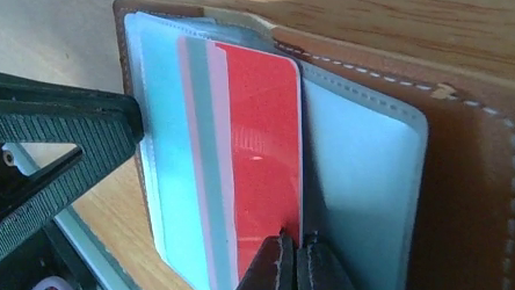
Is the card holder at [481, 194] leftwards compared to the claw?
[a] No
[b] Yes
[a]
